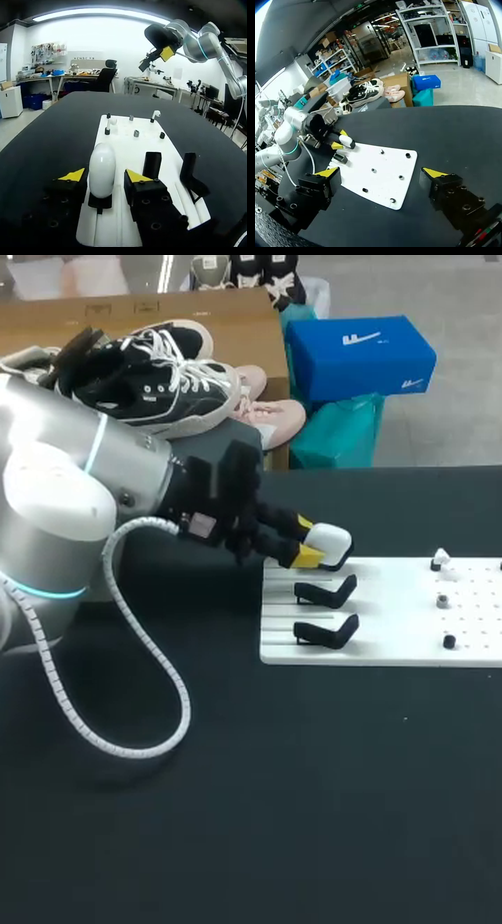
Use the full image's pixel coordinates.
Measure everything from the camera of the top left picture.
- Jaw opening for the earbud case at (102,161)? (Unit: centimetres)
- 2.2 cm
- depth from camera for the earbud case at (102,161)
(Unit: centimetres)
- 9.3 cm
